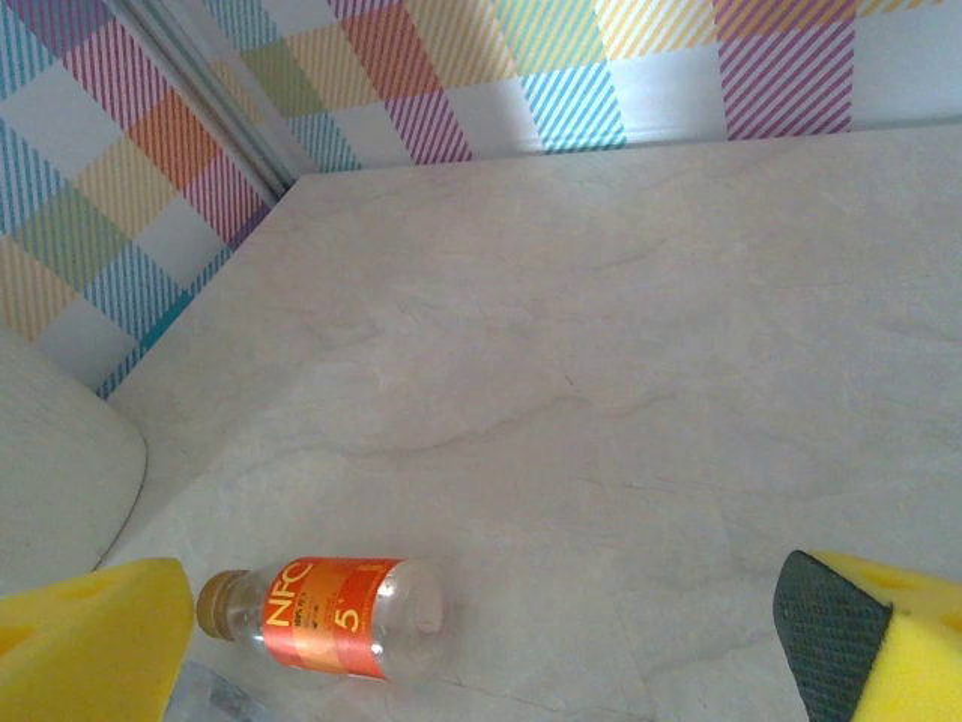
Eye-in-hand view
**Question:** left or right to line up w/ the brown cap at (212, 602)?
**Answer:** left

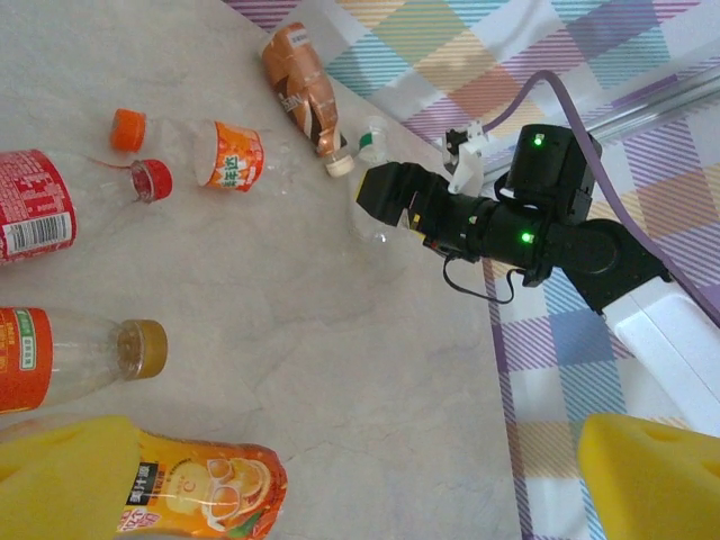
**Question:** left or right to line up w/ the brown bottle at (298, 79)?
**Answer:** left

